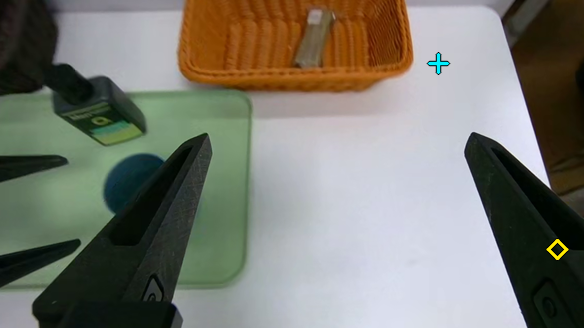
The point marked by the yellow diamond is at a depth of 6.9 centimeters.
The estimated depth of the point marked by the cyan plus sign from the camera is 51.1 centimeters.
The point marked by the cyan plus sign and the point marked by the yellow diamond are 50.7 centimeters apart.
